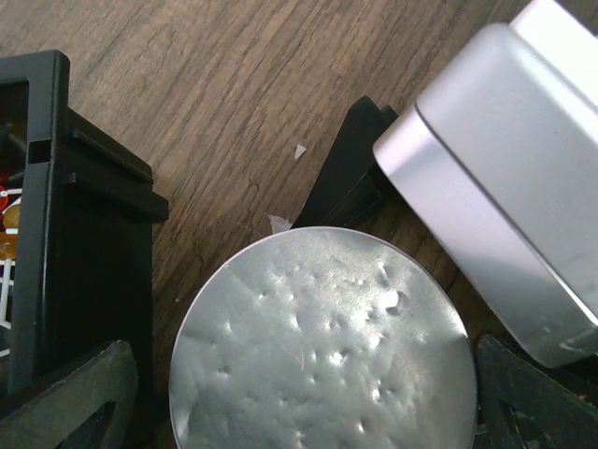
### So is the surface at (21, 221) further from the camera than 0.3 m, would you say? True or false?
false

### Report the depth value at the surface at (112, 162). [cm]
13.4 cm

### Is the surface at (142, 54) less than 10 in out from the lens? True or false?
true

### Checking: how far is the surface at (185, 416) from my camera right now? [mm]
99 mm

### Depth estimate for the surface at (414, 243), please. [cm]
16.7 cm

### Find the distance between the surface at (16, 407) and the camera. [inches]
2.4 in

